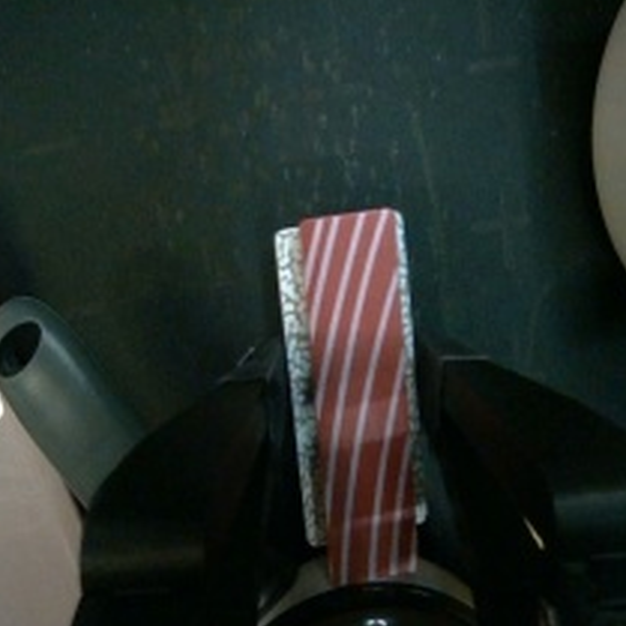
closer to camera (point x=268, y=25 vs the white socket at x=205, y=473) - not in view
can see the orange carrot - no
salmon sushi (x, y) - x=351, y=369
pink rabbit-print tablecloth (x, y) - can't see any pink rabbit-print tablecloth
